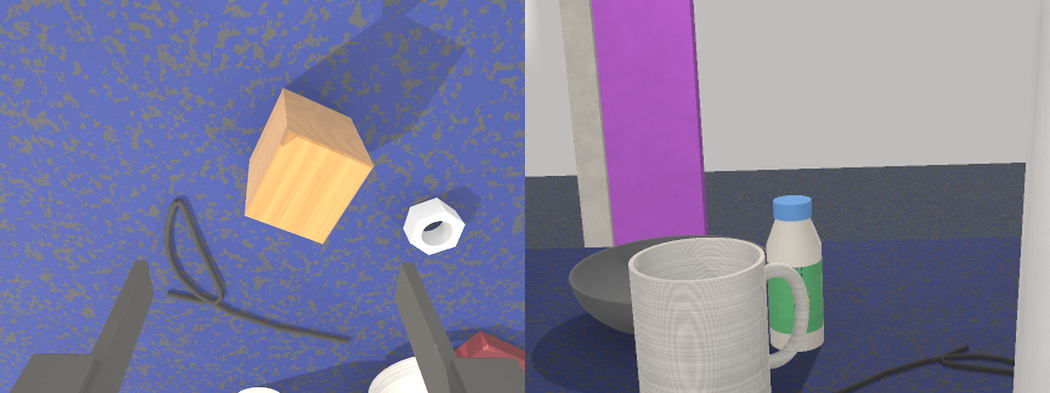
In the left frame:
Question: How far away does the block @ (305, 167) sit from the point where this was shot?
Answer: 15.2 cm

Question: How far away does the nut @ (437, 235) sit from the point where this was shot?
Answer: 22.5 cm

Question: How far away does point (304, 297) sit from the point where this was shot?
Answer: 26.0 cm

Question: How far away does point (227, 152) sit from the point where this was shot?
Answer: 20.7 cm

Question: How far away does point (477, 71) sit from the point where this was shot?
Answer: 18.3 cm

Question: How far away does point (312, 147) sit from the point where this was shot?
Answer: 14.8 cm

